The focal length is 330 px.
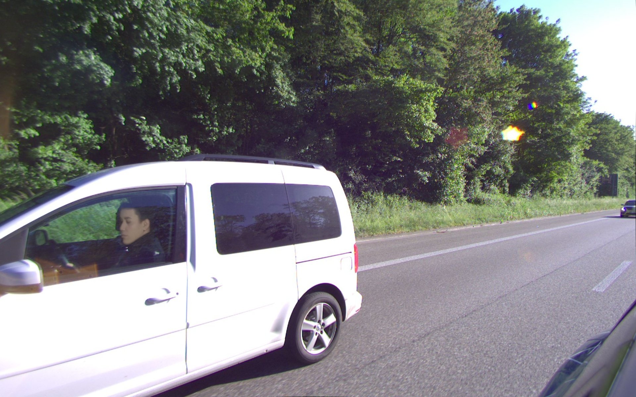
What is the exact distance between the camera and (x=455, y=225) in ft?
52.3

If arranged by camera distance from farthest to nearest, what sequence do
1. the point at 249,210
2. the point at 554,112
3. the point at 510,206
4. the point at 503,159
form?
the point at 554,112 > the point at 503,159 > the point at 510,206 > the point at 249,210

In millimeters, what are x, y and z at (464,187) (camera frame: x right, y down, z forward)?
(10000, -440, 21846)

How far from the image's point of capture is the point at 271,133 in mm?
13868

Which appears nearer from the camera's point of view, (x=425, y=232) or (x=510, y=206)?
(x=425, y=232)

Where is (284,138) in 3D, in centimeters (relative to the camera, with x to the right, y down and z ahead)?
(-142, -258, 1573)

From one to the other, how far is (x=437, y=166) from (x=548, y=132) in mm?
21520

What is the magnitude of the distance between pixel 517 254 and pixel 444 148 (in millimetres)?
12854

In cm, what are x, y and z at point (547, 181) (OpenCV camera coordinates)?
(2653, -143, 3735)

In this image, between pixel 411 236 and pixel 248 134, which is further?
pixel 248 134

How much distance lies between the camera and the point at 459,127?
20.7 meters

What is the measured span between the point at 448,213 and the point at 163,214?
16.4m

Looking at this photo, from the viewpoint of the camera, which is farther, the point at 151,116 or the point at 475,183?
the point at 475,183

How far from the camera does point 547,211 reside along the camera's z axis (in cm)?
2583

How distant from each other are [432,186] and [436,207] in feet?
8.86

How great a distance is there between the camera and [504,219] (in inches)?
786

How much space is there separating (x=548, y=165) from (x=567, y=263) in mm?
35816

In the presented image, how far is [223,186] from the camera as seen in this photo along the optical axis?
8.39 feet

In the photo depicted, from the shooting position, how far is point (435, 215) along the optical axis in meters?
16.7

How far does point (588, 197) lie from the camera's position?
44217 millimetres

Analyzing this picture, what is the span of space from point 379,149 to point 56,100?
54.2 feet

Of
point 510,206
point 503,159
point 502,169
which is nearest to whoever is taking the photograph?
point 510,206

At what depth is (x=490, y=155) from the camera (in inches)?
1106
